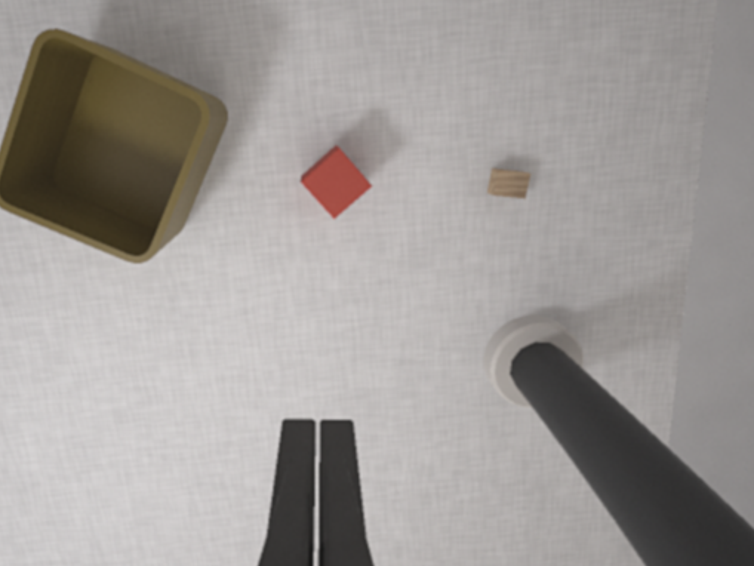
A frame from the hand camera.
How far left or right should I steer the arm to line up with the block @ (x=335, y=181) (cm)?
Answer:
right: 1.2 cm
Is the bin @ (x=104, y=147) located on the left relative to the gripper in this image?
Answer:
yes
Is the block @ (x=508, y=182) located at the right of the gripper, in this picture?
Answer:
yes
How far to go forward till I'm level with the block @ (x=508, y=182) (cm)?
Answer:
roughly 29.1 cm
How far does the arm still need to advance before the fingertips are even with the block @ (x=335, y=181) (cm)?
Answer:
roughly 25.9 cm
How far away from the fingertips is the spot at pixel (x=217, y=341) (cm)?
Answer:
roughly 34.0 cm
